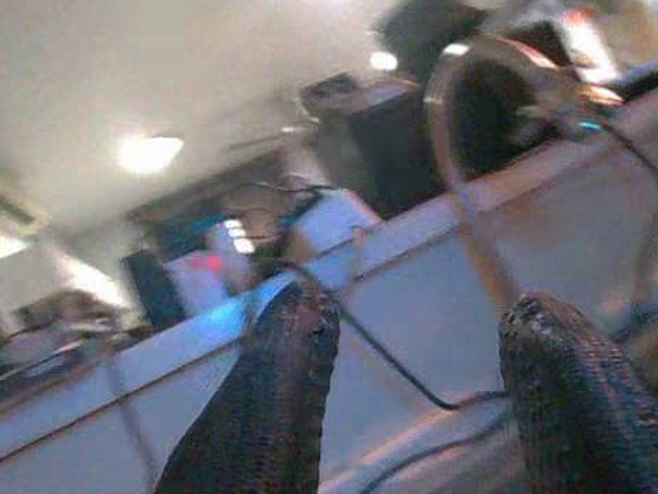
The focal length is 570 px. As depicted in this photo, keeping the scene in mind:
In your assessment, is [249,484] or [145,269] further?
[145,269]

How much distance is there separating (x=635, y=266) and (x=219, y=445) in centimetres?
65.6

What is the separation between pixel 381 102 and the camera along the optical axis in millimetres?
672

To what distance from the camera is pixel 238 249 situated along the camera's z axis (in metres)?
0.548

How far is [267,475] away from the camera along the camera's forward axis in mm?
62

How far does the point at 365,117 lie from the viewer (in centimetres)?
67.7

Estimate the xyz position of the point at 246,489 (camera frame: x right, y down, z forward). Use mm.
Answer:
(-9, 27, 60)

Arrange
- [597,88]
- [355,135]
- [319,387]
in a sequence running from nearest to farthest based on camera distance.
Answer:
[319,387], [597,88], [355,135]

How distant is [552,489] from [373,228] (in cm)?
46.4

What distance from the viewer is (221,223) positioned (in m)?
0.556

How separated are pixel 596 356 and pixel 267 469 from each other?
0.149 feet

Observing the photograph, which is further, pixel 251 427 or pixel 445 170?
pixel 445 170

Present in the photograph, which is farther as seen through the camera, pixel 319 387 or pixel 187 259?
pixel 187 259

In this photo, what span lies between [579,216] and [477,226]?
15.3 cm

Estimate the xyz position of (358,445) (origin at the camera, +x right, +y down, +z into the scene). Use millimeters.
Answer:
(28, 192, 526)

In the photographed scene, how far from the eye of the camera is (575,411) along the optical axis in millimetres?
68

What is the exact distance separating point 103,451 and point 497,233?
430 millimetres

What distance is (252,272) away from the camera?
0.539 metres

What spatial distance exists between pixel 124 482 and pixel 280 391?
473mm

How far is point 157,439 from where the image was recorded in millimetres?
484

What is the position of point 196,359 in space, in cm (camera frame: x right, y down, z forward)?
(-11.7, 10.1, 50.0)

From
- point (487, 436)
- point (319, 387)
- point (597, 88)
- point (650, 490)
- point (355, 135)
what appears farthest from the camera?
point (355, 135)

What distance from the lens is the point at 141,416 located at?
0.486 meters
